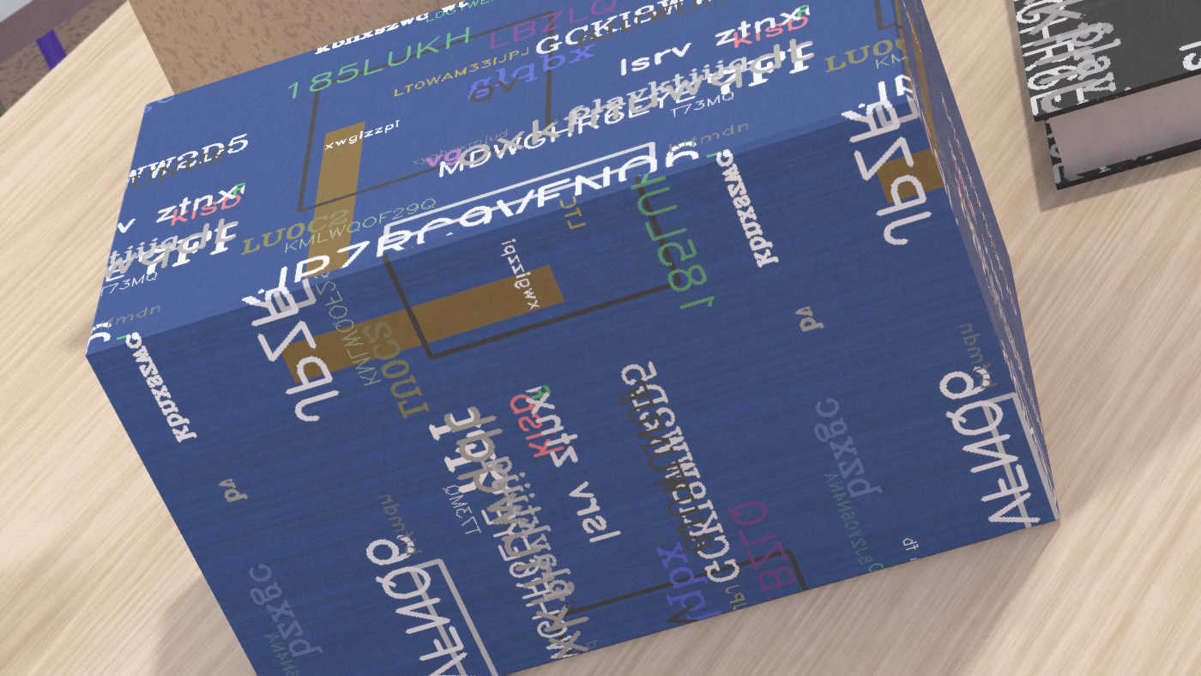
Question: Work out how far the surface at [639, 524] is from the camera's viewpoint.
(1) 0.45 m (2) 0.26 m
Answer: 1

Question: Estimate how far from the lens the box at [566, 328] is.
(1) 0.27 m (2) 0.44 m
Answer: 2

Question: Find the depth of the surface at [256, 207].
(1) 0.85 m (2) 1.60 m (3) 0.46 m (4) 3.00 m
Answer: 3

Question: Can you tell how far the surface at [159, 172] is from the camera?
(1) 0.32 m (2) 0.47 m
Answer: 2

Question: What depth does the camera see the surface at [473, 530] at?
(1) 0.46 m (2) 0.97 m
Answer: 1

